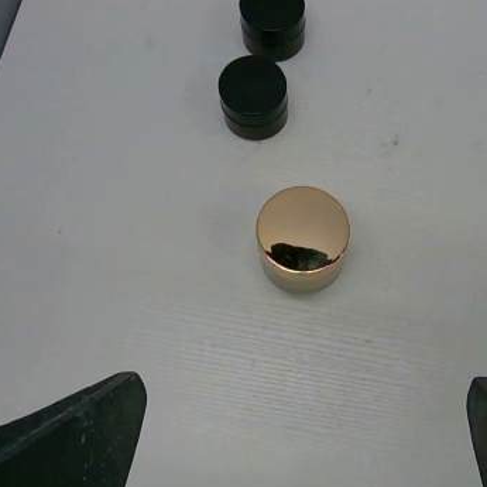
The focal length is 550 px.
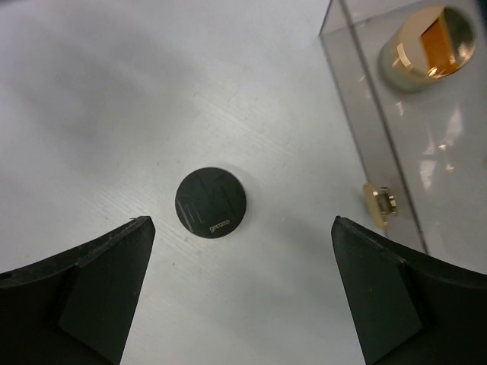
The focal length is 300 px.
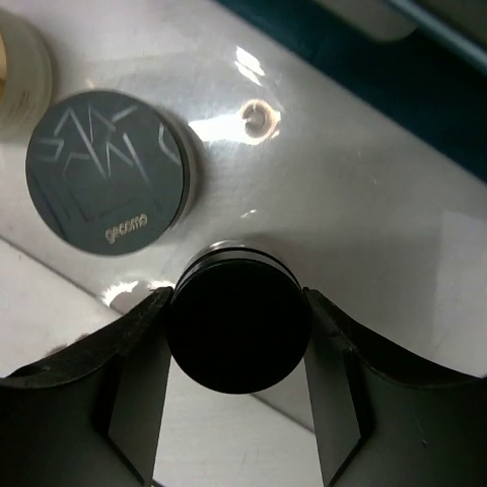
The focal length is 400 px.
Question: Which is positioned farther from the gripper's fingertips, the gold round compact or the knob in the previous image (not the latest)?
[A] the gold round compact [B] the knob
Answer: [A] the gold round compact

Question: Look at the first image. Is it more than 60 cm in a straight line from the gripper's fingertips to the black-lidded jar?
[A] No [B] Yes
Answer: [A] No

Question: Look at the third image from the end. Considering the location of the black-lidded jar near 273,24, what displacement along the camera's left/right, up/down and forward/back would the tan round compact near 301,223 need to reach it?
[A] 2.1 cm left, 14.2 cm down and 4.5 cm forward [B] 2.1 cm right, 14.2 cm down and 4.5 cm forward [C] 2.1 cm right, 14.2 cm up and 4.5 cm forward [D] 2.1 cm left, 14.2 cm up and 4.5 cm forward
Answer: [D] 2.1 cm left, 14.2 cm up and 4.5 cm forward

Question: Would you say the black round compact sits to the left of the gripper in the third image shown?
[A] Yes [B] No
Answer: [A] Yes

